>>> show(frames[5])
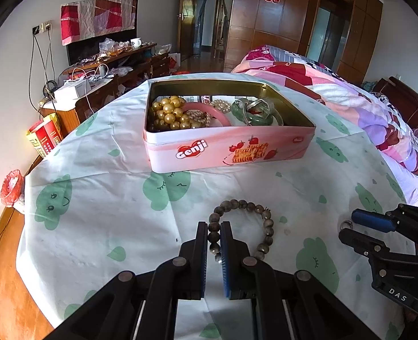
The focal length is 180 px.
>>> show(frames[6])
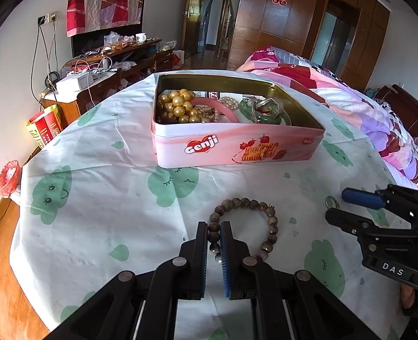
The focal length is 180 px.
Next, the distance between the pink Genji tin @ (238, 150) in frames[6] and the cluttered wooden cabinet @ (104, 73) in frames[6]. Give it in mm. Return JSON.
{"value_mm": 1201}
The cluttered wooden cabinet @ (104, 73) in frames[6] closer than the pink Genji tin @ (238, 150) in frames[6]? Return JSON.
{"value": false}
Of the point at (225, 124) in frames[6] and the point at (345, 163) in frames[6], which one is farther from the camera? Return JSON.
{"value": "point at (345, 163) in frames[6]"}
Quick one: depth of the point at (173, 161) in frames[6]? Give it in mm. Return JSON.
{"value_mm": 161}
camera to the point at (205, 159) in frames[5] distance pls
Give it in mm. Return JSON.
{"value_mm": 174}
